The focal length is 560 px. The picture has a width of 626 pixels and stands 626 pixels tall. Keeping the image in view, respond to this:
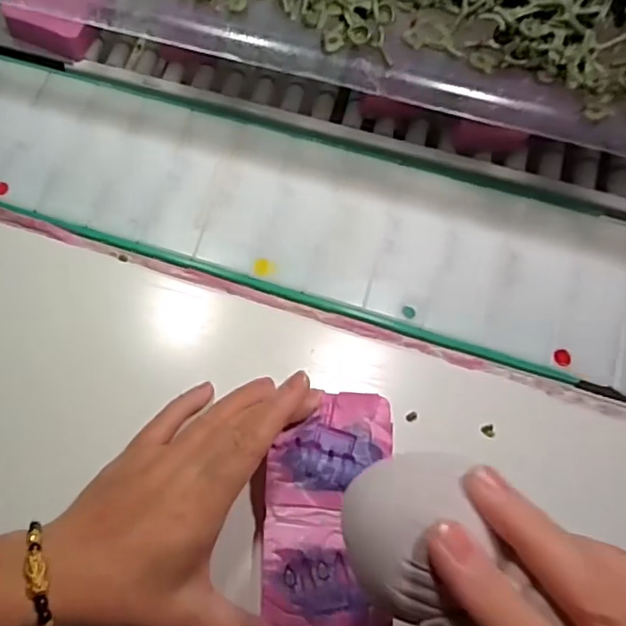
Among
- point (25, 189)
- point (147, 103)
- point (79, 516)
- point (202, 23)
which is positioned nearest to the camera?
point (79, 516)

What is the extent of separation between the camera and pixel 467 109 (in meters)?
0.335

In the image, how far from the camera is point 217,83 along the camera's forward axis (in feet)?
1.393

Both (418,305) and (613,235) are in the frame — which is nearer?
(418,305)

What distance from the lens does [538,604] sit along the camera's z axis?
20.2cm

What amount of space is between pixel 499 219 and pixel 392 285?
3.36 inches

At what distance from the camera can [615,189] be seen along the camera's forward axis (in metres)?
0.452

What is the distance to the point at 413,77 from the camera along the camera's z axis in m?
0.332

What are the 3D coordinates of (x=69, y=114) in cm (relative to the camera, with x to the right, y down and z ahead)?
(-17.8, -14.5, 38.3)

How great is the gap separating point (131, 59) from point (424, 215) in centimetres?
25.1

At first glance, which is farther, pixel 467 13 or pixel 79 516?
pixel 467 13

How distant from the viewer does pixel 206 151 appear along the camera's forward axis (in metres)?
0.392

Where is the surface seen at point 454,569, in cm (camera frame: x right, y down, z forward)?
(4.2, 8.2, 19.5)

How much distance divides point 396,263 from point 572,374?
122 millimetres

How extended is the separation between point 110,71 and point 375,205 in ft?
0.738

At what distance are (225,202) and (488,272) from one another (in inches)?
6.94

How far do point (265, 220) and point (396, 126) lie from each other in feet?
0.415

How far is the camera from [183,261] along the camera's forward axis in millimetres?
367

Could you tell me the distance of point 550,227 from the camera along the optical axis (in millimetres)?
414

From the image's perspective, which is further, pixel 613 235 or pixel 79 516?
pixel 613 235

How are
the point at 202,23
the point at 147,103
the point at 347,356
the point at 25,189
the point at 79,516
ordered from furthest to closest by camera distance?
the point at 347,356
the point at 147,103
the point at 25,189
the point at 202,23
the point at 79,516

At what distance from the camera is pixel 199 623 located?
0.263m

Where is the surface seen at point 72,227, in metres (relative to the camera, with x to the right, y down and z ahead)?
(-0.164, -0.059, 0.358)
